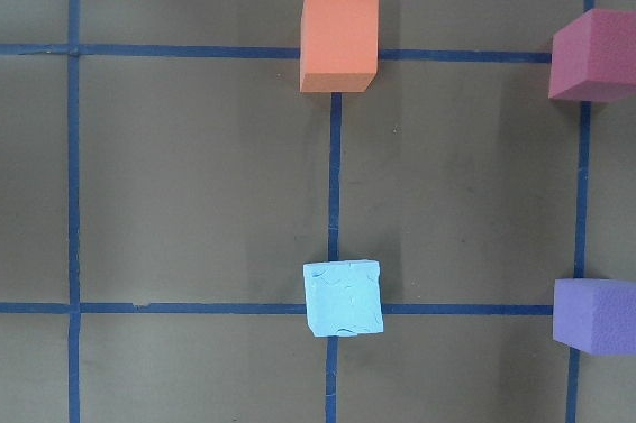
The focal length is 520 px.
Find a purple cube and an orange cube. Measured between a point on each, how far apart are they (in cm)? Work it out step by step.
Purple cube: at (593, 314), depth ≈ 44.3 cm
Orange cube: at (338, 44), depth ≈ 42.4 cm
Gap across the image ≈ 31.1 cm
Depth gap = 44.3 - 42.4 = 1.9 cm
Straight-line distance = √(gap across the image² + depth gap²) = √(31.1² + 1.9²) = 31.2 cm
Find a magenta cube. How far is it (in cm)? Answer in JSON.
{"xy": [591, 55], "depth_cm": 42.9}
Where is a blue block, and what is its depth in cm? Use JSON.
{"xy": [343, 299], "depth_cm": 43.8}
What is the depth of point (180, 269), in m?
0.49
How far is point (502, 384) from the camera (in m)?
0.51
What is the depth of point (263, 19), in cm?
47.9
